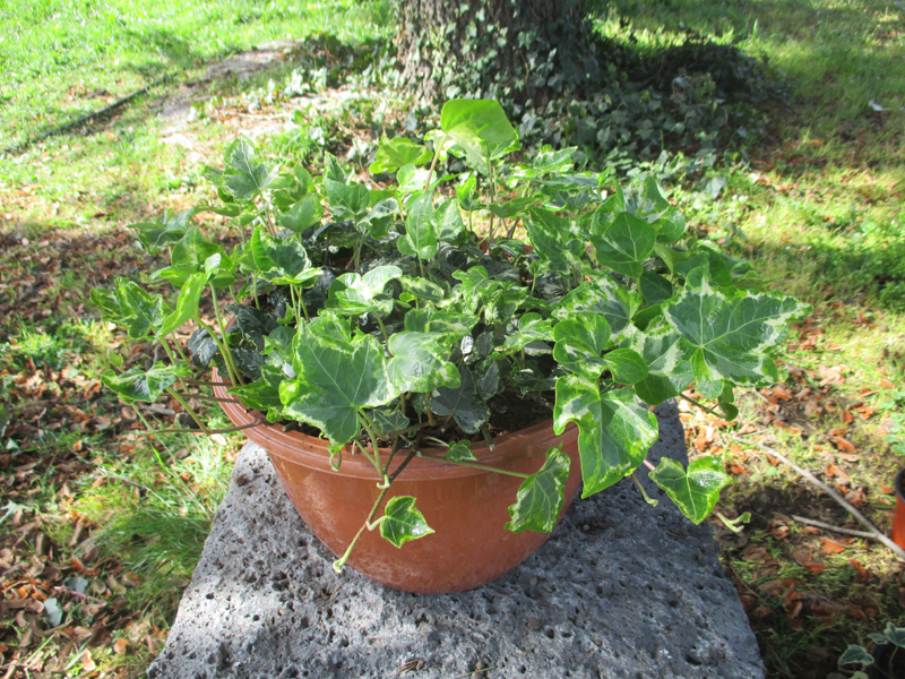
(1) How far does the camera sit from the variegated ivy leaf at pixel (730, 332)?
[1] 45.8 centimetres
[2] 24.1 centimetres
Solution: 1
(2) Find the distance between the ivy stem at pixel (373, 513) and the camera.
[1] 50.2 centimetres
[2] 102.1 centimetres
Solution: 1
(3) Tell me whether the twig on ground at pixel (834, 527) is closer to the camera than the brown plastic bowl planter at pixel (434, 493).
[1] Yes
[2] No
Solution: 2
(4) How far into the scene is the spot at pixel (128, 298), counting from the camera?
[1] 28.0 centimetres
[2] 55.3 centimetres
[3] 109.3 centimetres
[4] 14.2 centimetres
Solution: 2
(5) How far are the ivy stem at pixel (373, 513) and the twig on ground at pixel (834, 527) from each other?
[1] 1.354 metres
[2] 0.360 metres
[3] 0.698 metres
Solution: 3
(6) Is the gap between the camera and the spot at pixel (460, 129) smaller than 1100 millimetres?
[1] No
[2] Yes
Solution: 2
